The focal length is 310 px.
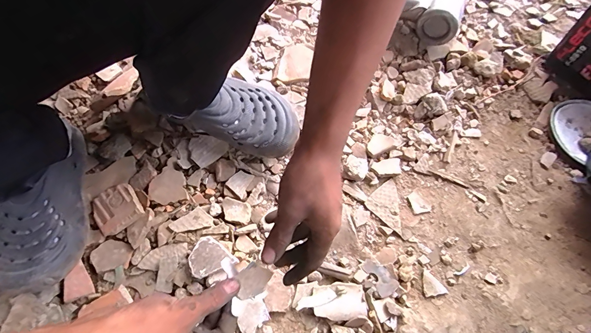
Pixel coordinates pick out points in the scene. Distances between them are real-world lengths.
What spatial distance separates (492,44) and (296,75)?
403mm

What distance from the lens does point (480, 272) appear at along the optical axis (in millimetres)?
446

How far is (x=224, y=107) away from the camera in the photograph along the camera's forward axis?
1.509 ft

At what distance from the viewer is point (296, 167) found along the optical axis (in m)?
0.29

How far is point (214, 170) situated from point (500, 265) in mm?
458

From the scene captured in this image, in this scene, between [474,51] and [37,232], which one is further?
[474,51]

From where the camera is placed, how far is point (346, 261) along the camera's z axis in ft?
1.51

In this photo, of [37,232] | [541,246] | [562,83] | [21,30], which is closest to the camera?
[21,30]

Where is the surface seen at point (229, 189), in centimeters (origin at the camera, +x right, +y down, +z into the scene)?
(-10.6, 3.7, 49.5)

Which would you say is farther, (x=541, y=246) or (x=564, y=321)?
(x=541, y=246)

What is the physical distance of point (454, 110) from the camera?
0.56 meters

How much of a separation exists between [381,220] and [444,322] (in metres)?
0.16

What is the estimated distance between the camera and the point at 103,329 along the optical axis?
0.25 metres

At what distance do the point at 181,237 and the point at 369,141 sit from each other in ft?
1.12

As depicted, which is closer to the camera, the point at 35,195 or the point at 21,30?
the point at 21,30

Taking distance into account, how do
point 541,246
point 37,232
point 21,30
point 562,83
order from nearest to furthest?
1. point 21,30
2. point 37,232
3. point 541,246
4. point 562,83

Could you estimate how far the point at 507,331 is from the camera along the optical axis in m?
0.41

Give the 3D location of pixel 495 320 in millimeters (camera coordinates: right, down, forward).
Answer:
(270, 208, 419)

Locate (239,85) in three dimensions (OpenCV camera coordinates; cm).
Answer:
(-8.8, -12.7, 48.5)

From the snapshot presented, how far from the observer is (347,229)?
18.30 inches

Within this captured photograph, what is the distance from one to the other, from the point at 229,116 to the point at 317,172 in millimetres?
232

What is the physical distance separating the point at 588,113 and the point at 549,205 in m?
0.20

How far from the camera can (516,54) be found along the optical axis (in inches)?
23.55
